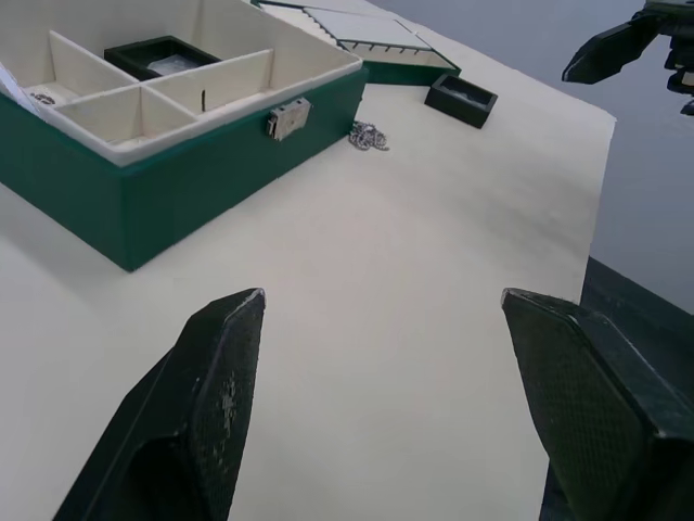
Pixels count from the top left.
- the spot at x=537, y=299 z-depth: 91 mm.
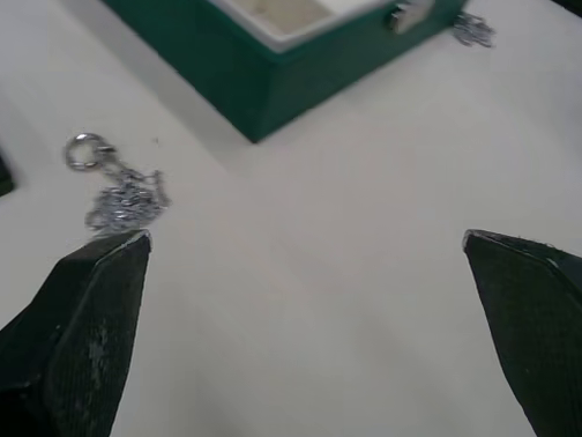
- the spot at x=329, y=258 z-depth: 221 mm.
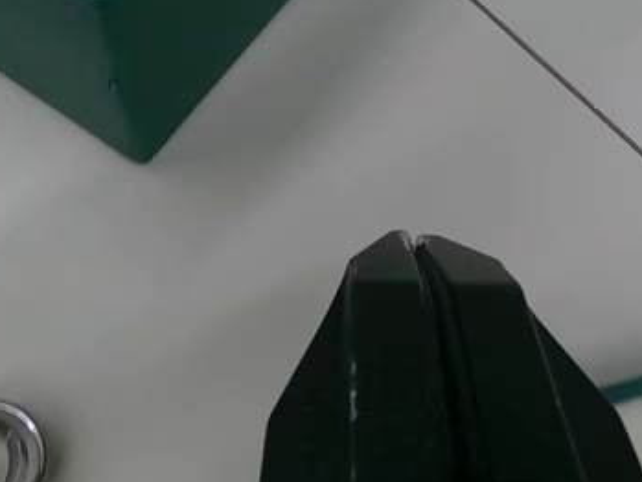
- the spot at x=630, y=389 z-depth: 127 mm.
